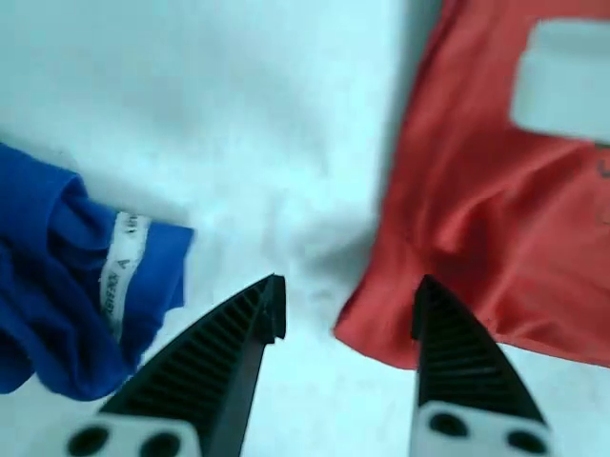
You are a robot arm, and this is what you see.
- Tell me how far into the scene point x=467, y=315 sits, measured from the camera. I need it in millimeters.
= 108
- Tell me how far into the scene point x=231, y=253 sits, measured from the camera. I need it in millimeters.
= 179
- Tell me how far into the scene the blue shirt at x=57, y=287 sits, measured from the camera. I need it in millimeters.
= 161
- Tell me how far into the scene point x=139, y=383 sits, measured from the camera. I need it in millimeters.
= 88
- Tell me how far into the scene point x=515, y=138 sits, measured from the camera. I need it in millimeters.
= 153
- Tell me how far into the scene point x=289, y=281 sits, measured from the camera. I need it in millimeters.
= 186
